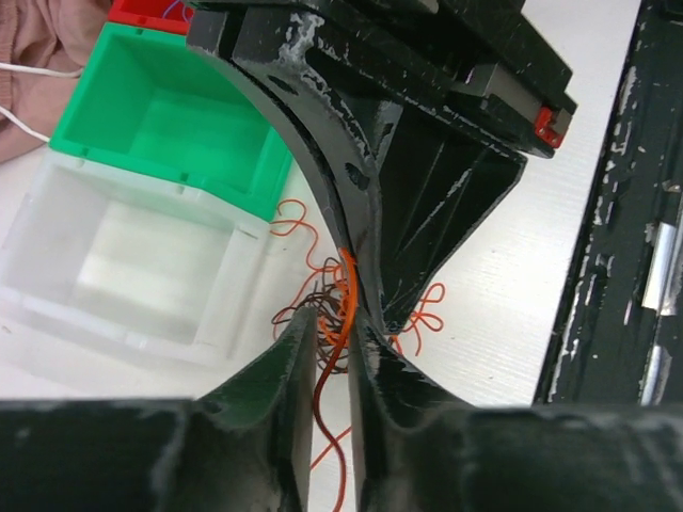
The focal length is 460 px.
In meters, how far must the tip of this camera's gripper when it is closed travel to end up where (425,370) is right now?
0.232

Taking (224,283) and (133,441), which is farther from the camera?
(224,283)

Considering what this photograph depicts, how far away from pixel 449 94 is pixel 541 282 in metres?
0.290

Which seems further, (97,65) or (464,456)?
(97,65)

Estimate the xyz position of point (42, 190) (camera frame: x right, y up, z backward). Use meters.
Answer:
(-0.233, 0.051, -0.354)

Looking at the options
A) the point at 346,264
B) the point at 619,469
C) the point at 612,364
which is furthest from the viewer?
the point at 612,364

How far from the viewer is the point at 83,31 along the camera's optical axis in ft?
1.362

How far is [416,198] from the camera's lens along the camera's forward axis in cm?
14.8

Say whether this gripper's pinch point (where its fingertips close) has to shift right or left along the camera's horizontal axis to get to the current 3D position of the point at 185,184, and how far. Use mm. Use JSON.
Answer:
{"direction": "left", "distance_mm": 111}

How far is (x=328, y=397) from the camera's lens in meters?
0.363

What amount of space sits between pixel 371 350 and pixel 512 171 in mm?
85

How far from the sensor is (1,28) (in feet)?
1.451

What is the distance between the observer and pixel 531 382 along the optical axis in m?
0.348

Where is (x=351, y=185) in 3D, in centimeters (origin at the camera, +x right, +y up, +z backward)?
(0.3, 2.0, -12.7)

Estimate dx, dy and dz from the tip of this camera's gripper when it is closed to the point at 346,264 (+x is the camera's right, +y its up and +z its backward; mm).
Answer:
(5, 16, -8)

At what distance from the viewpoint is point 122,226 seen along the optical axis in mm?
419

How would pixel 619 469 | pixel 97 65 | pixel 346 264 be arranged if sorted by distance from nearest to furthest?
pixel 619 469 → pixel 346 264 → pixel 97 65

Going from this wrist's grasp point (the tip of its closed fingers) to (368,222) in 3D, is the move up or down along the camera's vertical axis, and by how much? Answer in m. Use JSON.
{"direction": "up", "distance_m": 0.029}

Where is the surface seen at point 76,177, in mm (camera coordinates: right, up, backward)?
(-219, 65, -377)

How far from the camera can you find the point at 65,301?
405mm

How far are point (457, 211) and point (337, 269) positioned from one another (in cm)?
23.4

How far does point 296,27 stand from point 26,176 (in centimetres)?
47.4

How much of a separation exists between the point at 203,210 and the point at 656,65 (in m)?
0.398

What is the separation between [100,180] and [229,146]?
11.6 centimetres

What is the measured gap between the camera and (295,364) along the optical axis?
95 mm

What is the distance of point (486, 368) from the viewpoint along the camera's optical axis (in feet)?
1.161

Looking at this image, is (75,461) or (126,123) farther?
(126,123)
